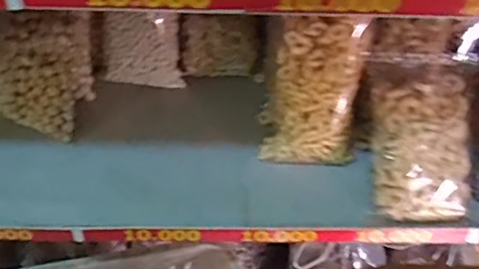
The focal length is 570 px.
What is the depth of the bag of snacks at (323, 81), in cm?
69.1
